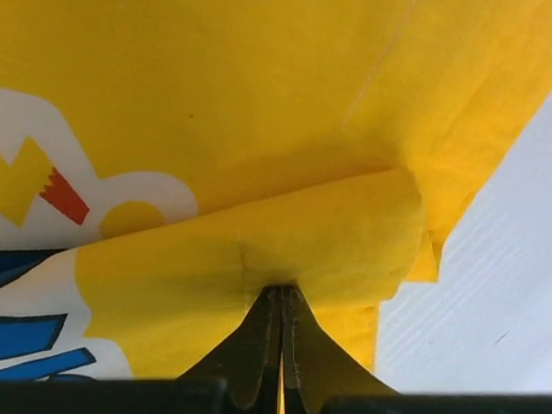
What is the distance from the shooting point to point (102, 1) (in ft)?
0.335

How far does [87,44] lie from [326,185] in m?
0.067

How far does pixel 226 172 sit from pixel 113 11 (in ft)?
0.148

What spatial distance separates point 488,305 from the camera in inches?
6.99

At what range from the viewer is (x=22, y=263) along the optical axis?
0.125 metres

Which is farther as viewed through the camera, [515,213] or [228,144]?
[515,213]

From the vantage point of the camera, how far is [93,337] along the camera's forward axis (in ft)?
0.430

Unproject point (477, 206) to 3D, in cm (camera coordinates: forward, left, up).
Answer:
(15.3, -6.5, 0.0)

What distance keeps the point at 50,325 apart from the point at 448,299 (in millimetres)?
133

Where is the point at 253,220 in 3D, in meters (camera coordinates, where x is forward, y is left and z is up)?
(0.125, 0.006, -0.004)

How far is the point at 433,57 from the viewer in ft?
0.400

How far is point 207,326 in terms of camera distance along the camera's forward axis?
0.142 m

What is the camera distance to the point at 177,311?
0.432 ft

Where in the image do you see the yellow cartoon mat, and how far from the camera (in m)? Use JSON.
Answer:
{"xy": [248, 93], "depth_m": 0.116}

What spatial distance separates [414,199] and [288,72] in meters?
0.048

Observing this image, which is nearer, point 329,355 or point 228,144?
point 329,355

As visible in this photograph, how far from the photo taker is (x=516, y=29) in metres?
0.124

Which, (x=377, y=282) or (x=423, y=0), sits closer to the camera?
(x=423, y=0)
